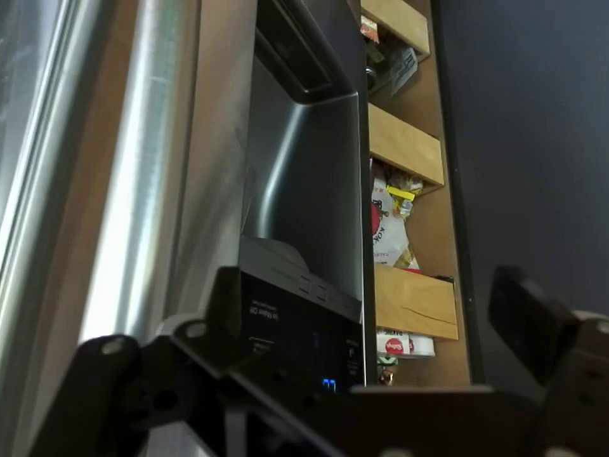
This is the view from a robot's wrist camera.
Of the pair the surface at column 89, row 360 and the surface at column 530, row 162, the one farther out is the surface at column 530, row 162.
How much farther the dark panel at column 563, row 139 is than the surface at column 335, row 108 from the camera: 7 inches.
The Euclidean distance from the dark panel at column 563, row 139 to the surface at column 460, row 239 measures 9 inches.
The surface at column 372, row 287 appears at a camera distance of 22 inches.
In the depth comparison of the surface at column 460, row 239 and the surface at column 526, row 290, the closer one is the surface at column 526, row 290.
